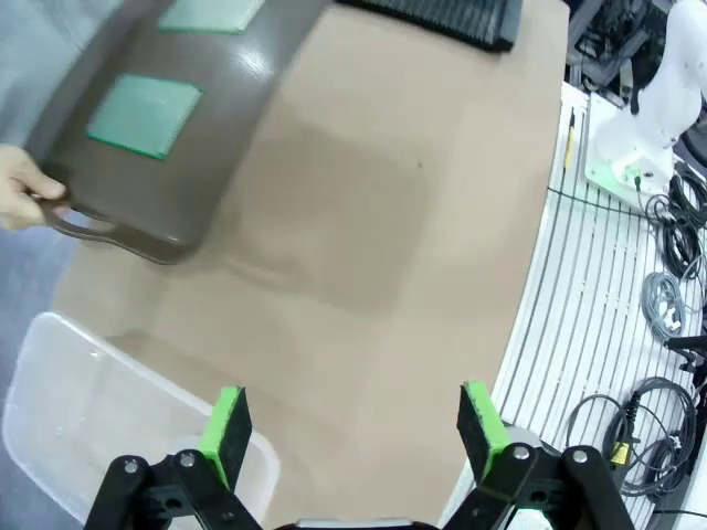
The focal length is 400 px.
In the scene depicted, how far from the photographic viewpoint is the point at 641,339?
2.062 feet

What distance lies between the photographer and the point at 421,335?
47.3cm

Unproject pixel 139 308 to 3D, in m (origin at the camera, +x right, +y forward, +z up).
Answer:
(-0.276, 0.456, -0.052)

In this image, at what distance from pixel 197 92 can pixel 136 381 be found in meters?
0.35

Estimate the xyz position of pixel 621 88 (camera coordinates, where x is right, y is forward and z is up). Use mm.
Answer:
(1399, 1611, 943)

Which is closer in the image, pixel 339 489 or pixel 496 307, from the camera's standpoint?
pixel 339 489

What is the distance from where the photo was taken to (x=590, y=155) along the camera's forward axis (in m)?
0.70

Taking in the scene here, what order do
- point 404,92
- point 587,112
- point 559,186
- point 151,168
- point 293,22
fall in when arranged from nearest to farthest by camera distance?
point 151,168 → point 293,22 → point 404,92 → point 559,186 → point 587,112

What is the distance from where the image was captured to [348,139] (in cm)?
52.5

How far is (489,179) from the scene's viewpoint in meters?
0.53

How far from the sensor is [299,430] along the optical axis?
0.44 metres

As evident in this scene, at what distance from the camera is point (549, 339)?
2.024 ft

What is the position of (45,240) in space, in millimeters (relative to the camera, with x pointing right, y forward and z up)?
(-1337, 1347, 121)

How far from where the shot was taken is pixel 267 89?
0.33 m

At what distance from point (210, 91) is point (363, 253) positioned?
262 mm

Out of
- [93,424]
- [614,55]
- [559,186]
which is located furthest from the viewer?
[614,55]

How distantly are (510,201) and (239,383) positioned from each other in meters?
0.43

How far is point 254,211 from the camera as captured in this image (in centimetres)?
49.4

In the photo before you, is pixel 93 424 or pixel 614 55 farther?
pixel 614 55

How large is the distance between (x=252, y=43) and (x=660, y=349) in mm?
863

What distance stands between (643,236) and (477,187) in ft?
1.52

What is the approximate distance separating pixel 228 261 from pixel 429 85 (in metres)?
0.39

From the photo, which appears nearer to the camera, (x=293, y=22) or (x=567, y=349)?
(x=293, y=22)
